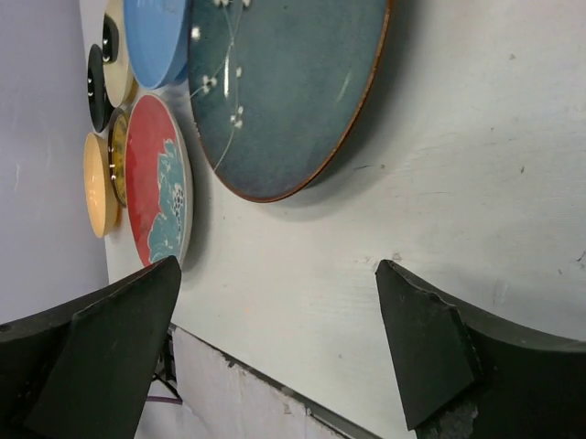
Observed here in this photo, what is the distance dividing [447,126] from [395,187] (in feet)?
0.12

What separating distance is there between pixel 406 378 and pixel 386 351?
8.8 cm

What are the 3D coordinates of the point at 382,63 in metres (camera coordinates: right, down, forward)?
(0.044, -0.081, 0.178)

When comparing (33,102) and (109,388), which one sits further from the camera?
(33,102)

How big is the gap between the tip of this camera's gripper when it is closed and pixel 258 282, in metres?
0.15

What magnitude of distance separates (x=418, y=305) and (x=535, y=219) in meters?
0.07

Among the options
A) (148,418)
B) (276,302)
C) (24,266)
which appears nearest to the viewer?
(276,302)

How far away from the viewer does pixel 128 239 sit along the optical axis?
0.63 m

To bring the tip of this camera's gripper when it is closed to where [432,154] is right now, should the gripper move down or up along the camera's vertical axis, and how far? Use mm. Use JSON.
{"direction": "up", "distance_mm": 49}

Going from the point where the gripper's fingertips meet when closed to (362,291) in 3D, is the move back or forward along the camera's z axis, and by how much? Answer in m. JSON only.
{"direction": "forward", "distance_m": 0.056}

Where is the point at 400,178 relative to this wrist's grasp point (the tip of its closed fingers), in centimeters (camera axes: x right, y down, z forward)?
(5.9, -3.9, 2.8)

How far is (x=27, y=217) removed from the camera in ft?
2.44

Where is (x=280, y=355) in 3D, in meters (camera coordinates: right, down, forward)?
(-0.010, 0.102, 0.279)

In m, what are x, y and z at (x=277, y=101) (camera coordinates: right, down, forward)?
(-0.010, -0.085, 0.244)

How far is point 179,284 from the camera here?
14.6 centimetres

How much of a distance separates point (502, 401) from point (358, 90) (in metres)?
0.14

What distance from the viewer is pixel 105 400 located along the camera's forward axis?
8.8 centimetres

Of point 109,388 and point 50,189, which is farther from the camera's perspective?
point 50,189

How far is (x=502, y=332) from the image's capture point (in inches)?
2.94

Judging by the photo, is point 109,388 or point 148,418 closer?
point 109,388

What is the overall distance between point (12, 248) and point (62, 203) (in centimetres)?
13.0

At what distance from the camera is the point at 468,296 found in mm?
156

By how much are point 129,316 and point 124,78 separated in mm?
522

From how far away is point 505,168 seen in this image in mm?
139

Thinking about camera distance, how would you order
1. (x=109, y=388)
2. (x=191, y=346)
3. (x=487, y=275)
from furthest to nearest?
(x=191, y=346), (x=487, y=275), (x=109, y=388)

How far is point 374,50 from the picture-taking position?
0.519 ft

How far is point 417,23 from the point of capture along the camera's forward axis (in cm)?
16.0
